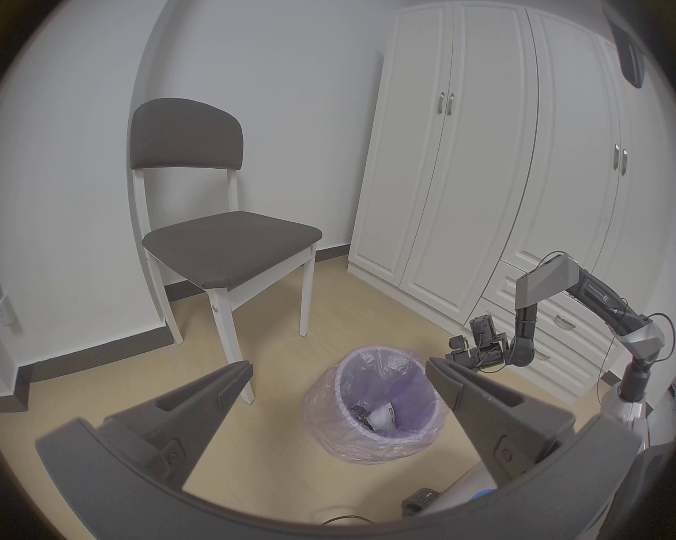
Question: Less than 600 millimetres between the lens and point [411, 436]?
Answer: yes

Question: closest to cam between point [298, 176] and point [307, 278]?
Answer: point [307, 278]

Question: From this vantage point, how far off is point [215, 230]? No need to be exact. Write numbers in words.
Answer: four hundred eighteen millimetres

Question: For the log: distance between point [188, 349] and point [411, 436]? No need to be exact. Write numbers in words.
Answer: seven hundred thirty-two millimetres

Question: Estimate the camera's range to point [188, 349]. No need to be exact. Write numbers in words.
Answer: five hundred forty-three millimetres

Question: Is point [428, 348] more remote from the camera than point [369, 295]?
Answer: no

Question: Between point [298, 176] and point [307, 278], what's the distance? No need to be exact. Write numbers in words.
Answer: six hundred fifty-four millimetres

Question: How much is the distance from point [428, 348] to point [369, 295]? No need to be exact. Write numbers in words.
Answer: four hundred thirty-nine millimetres

